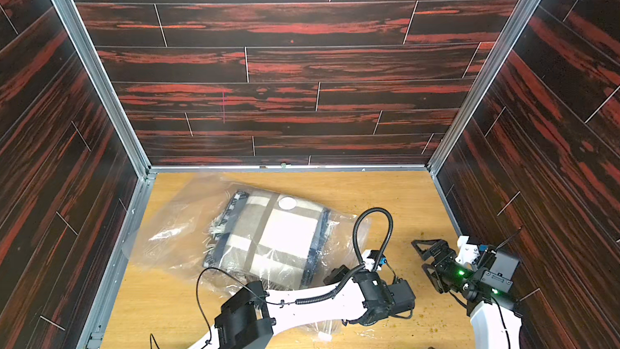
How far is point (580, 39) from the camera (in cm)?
65.3
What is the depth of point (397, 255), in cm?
99.1
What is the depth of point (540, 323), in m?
0.77
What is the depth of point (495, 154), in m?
0.91
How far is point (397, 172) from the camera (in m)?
1.23
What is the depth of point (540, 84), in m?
0.75
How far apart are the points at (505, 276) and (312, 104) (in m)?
0.71
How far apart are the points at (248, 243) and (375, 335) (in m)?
0.43
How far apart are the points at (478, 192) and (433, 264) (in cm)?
43.4
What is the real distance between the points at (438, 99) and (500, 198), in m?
0.37
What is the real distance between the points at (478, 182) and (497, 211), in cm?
13.1
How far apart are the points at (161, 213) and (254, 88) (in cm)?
50.7
